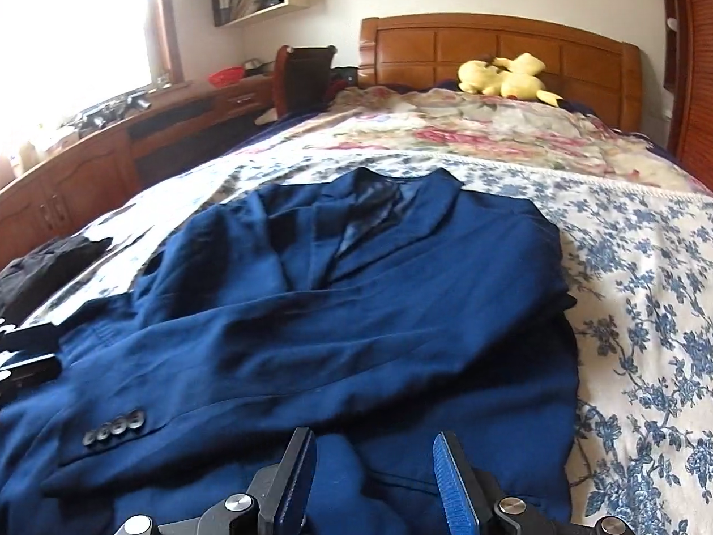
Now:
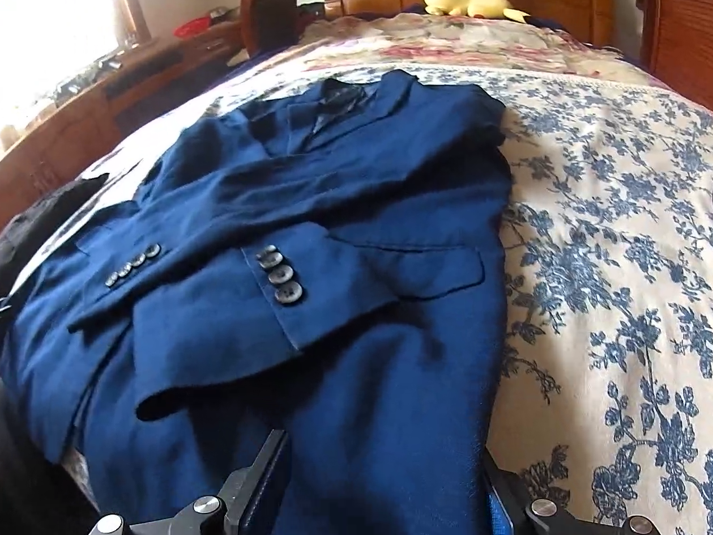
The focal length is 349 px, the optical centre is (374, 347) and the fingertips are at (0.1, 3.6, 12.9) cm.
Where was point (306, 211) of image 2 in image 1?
[331, 414]
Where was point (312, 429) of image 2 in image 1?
out of view
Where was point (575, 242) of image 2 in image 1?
[640, 456]
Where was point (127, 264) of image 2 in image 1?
[105, 426]
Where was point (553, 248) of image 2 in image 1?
[618, 474]
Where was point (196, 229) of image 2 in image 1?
[189, 413]
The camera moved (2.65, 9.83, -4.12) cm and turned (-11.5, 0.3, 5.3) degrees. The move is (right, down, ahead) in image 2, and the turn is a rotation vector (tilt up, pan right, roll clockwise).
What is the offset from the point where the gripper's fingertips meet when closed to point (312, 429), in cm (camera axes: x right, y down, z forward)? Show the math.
Match in image 1: out of view, so can't triangulate
Depth: about 13.5 cm
Right of the camera = (x - centre x) * depth / focal length = (312 - 374) * 13.5 / 349 = -2.4 cm
Down from the camera = (y - centre y) * depth / focal length = (429 - 347) * 13.5 / 349 = 3.2 cm
From the fingertips = (right, down, depth) - fingertips = (-2.4, 3.2, 13.5) - (0.1, 3.6, 12.9) = (-2.5, -0.4, 0.6) cm
If I closed now, would that point be between the fingertips? maybe
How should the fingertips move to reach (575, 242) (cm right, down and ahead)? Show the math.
Match in image 1: (640, 456)
Lens distortion: too large to triangulate
Depth: about 21.7 cm
Right of the camera: about 14.8 cm
Down from the camera: about -7.8 cm
From the fingertips = (right, down, depth) - fingertips = (14.8, -7.8, 21.7) - (0.1, 3.6, 12.9) = (14.7, -11.4, 8.8) cm
If I closed now, would that point be between the fingertips? no
